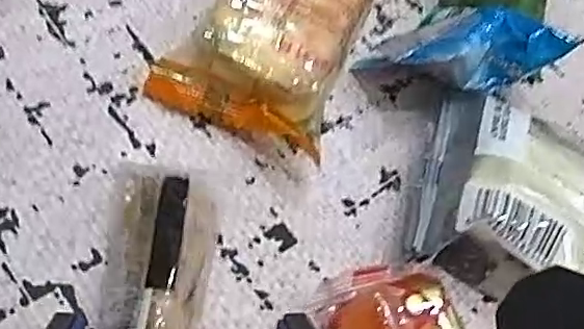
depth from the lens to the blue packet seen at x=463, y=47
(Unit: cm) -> From the viewpoint of this photo, the blue packet seen at x=463, y=47 is 20.1 cm away.
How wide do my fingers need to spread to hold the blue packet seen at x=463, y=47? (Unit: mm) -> The breadth of the blue packet seen at x=463, y=47 is about 24 mm.
